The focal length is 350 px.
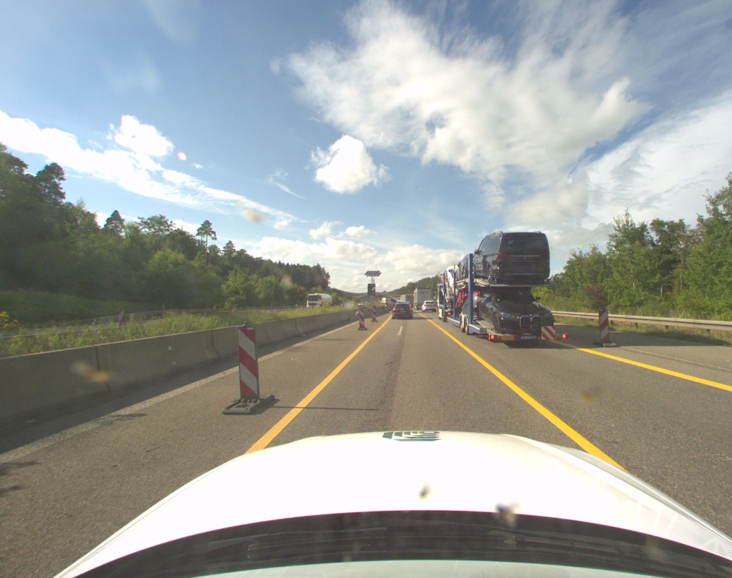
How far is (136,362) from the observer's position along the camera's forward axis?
746 cm

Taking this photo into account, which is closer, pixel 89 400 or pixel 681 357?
pixel 89 400

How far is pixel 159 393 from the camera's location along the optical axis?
6446 millimetres

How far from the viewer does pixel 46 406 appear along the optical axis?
5.57 m

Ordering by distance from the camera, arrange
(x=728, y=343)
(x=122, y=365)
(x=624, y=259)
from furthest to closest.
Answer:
(x=624, y=259) > (x=728, y=343) > (x=122, y=365)

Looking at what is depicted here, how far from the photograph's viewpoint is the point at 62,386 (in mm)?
5972

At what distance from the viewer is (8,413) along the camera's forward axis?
5.09 metres

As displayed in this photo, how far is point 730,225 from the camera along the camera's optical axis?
20470 millimetres

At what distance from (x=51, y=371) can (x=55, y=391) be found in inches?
12.0

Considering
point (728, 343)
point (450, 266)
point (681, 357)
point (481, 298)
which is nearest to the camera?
point (681, 357)

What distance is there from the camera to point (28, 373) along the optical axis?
558 cm

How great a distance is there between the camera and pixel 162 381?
7657 millimetres

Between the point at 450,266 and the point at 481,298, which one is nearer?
the point at 481,298

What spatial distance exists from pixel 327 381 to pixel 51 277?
50.1 metres

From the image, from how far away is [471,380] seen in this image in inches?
258

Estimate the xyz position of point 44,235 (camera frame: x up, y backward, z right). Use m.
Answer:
(6.23, -46.66, -37.63)

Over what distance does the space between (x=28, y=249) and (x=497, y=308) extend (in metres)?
51.8

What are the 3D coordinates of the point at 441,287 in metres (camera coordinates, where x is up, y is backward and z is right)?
(0.11, -28.03, 6.38)

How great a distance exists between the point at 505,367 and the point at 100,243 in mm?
68675

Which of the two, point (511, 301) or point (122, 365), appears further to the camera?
point (511, 301)

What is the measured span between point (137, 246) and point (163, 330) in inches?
2686

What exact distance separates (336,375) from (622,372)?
5.98 m

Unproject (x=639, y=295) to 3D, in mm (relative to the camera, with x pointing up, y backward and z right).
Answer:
(-591, -29627, 25615)
